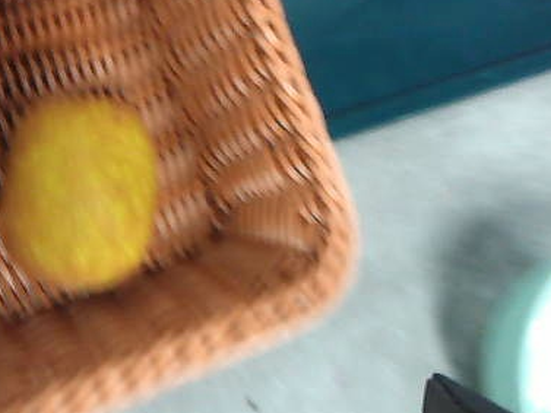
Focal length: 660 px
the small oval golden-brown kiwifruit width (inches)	2.2
